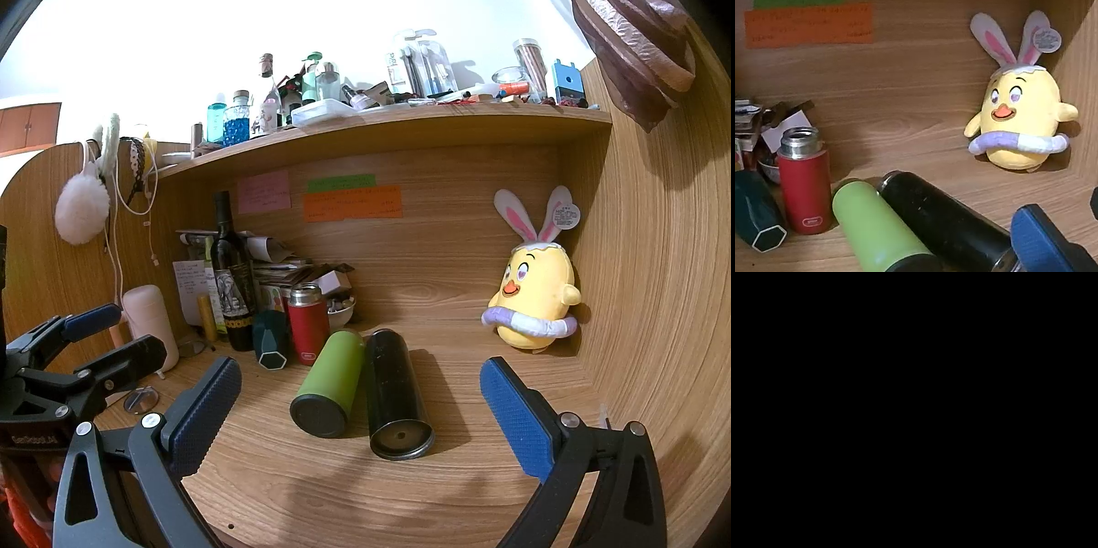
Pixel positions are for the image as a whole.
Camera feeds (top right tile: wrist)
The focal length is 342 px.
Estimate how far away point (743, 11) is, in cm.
50.4
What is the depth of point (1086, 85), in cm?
47.4
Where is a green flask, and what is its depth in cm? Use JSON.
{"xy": [884, 244], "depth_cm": 29.6}
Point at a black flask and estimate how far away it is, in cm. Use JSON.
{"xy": [946, 237], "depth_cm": 31.7}
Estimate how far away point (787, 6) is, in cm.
51.6
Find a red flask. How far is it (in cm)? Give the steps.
Position in the image: (805, 181)
Edge pixels: (780, 182), (830, 178)
Apparent size = sqrt((830 - 780)**2 + (182 - 178)**2) = 50 px
True size ~ 6.0 cm
Distance = focal length * true size / apparent size = 342 * 6.0 / 50 = 41.0 cm
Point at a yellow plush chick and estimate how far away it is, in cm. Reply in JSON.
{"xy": [1018, 123], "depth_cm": 49.8}
